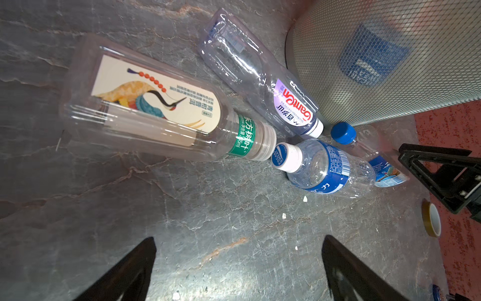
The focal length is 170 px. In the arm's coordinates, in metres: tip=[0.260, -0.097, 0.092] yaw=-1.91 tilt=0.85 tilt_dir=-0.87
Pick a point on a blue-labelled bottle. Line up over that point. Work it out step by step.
Blue-labelled bottle: at (323, 170)
Going straight down, the gripper lands at: (193, 224)
Offset right in the image ~ 0.128 m
Offset up in the image ~ 0.050 m
Image right, in the arm's axes = (cos(yaw), sin(yaw)) = (cos(-1.91), sin(-1.91)) = (-0.333, -0.943)
Image up, in the arm's axes = (-sin(yaw), cos(yaw)) = (0.943, -0.333)
Move = offset right * image right + offset up * image up = 0.128 * (-0.333, -0.943) + 0.050 * (0.943, -0.333) = (0.005, -0.137) m
New position = tip + move = (0.260, -0.097) + (0.005, -0.137) = (0.265, -0.234) m
Length of the move = sqrt(0.005**2 + (-0.137)**2) = 0.137 m
Already lined up (within 0.02 m)? 0.137 >= 0.02, so no
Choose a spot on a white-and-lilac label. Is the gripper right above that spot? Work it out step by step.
White-and-lilac label: at (293, 111)
Going straight down, the gripper lands at: (193, 224)
Offset right in the image ~ 0.097 m
Offset up in the image ~ 0.115 m
Image right, in the arm's axes = (cos(yaw), sin(yaw)) = (cos(-1.91), sin(-1.91)) = (-0.333, -0.943)
Image up, in the arm's axes = (-sin(yaw), cos(yaw)) = (0.943, -0.333)
Move = offset right * image right + offset up * image up = 0.097 * (-0.333, -0.943) + 0.115 * (0.943, -0.333) = (0.076, -0.130) m
New position = tip + move = (0.260, -0.097) + (0.076, -0.130) = (0.336, -0.227) m
Length of the move = sqrt(0.076**2 + (-0.130)**2) = 0.151 m
Lined up (within 0.02 m)? 0.151 >= 0.02, so no
